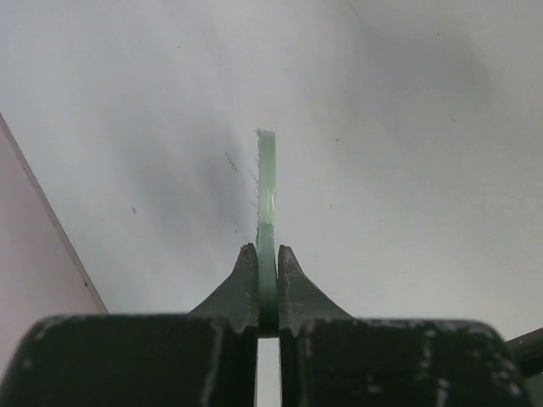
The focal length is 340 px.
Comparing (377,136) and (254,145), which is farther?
(254,145)

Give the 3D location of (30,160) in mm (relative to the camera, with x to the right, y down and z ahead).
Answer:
(-318, -57, 440)

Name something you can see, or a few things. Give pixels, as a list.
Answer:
- thin green brush (267, 187)

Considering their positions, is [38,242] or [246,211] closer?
[246,211]

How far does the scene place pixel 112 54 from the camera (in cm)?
40.3

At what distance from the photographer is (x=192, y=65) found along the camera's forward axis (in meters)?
0.385

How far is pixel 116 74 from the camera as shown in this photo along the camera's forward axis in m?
0.404

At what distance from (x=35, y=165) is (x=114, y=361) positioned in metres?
0.498

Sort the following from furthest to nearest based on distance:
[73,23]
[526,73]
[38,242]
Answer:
[38,242]
[73,23]
[526,73]

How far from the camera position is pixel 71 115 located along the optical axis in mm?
421

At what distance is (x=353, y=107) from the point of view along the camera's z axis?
0.357 m

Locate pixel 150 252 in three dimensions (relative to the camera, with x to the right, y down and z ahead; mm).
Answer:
(-152, 62, 418)

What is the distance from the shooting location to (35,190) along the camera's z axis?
0.471 meters

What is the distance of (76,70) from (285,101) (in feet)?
0.872

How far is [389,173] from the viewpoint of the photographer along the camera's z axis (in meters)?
0.357

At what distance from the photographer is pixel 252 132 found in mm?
380

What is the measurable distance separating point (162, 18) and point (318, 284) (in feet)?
1.171

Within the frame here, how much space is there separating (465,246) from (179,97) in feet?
1.181
